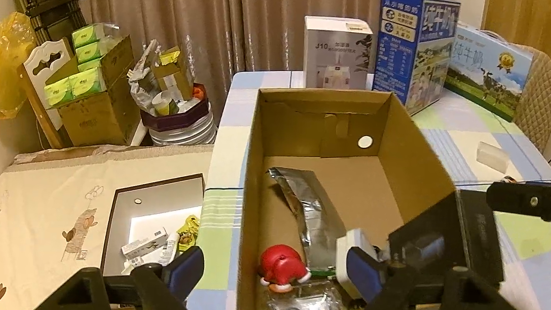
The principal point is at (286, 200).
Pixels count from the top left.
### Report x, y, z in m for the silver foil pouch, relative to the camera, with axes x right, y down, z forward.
0.042, 0.032, 0.332

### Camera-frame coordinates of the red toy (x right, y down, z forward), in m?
0.006, 0.087, 0.274

